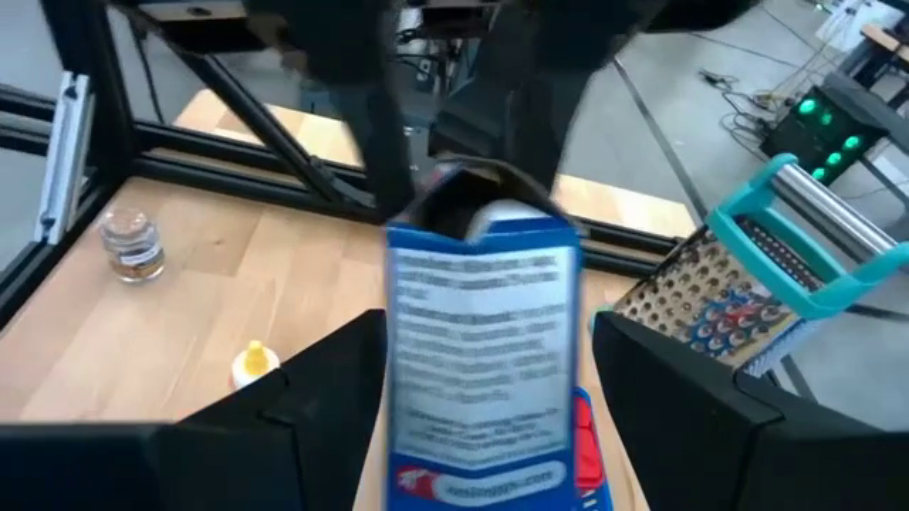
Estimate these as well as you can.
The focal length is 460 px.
Q: Determine if the end effector, advanced 10 cm along its pointing direction, would still be short of the small bottle at (x=131, y=240). Return a boolean.
A: True
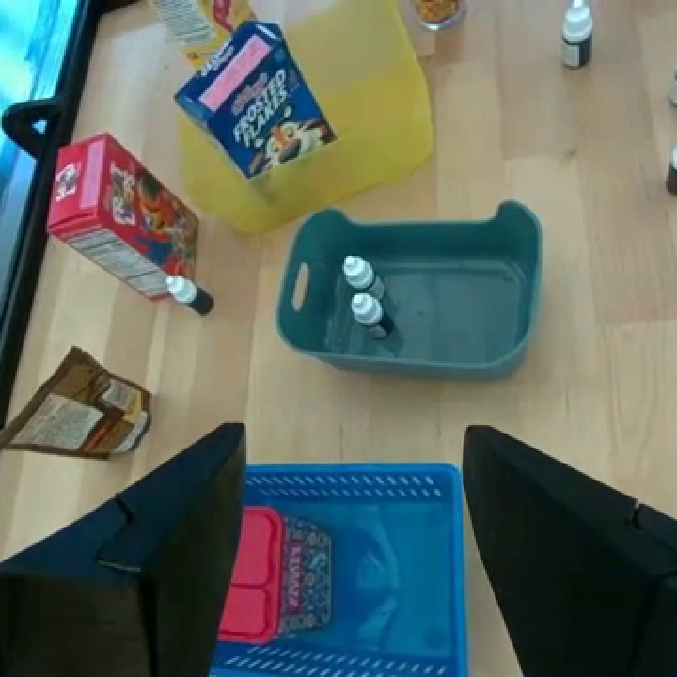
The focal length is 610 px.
Q: Determine if the end effector, advanced 70 cm along its pointing direction, would still be short of the red carton at (x=123, y=219). Return a boolean.
A: False
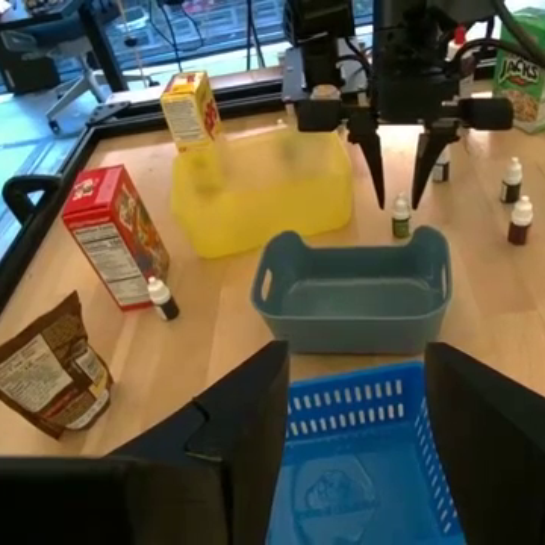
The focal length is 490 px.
Q: Determine if the end effector, advanced 20 cm along its pointing direction, would still be short of the blue tray at (x=361, y=486). Return a boolean.
A: False
